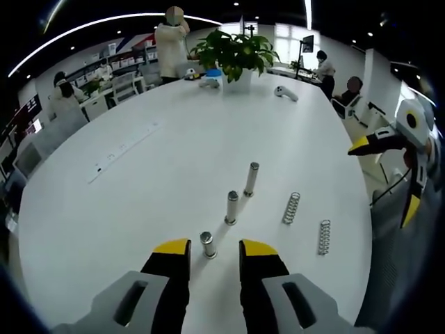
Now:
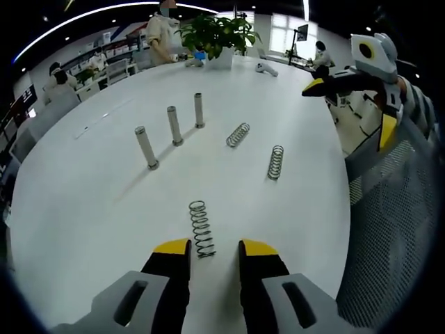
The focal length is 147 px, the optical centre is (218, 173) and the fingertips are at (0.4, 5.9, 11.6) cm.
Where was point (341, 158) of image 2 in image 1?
[366, 206]
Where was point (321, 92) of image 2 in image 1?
[364, 152]
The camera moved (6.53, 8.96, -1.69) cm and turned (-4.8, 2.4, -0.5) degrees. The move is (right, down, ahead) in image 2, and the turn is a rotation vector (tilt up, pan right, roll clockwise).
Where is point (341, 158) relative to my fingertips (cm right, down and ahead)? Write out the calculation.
Match in image 1: (366, 206)
Lens distortion: too large to triangulate
Depth by eye ≈ 19.8 cm
Right of the camera ≈ 22.6 cm
Down from the camera ≈ -2.6 cm
Offset = (right, down, depth) − fingertips = (22.6, -2.6, 19.8) − (0.4, 5.9, 11.6) = (22.2, -8.5, 8.2) cm
Between the fingers? no
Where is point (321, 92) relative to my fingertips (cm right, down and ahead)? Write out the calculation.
Match in image 1: (364, 152)
Lens distortion: too large to triangulate
Depth by eye ≈ 16.9 cm
Right of the camera ≈ 16.8 cm
Down from the camera ≈ -13.1 cm
Offset = (right, down, depth) − fingertips = (16.8, -13.1, 16.9) − (0.4, 5.9, 11.6) = (16.4, -19.0, 5.3) cm
Between the fingers? no
